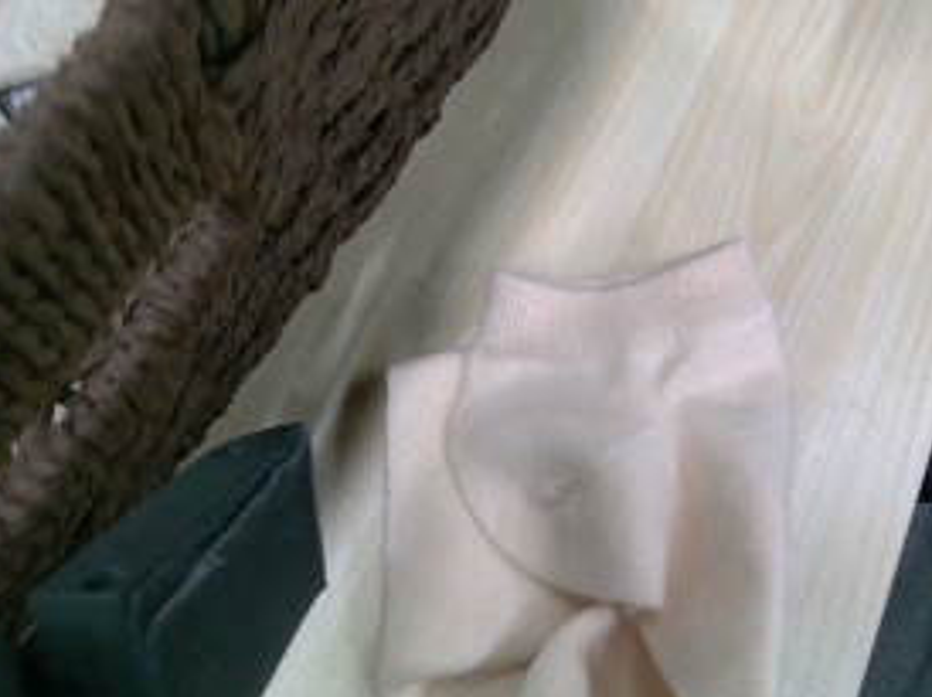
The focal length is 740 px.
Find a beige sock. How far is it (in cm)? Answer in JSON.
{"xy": [590, 440], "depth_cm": 15.4}
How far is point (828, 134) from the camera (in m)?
0.230
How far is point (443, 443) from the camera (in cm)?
16.6
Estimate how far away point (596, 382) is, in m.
0.161
